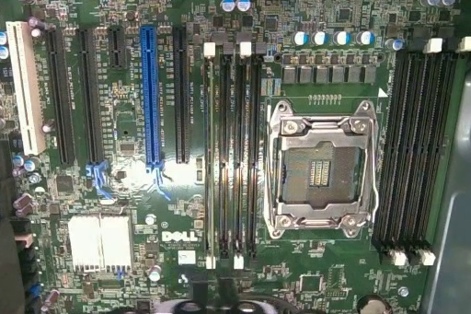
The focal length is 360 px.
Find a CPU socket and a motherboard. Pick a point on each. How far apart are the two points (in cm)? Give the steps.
CPU socket: at (320, 156), depth ≈ 25.1 cm
Motherboard: at (206, 125), depth ≈ 24.9 cm
Difference across the image ≈ 8.2 cm
Depth difference = 25.1 − 24.9 = 0.2 cm
Straight-line distance = √(difference across the image² + depth difference²) = √(8.2² + 0.2²) = 8.2 cm
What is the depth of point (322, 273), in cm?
28.0
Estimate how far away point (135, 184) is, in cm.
26.3
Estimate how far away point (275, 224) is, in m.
0.263
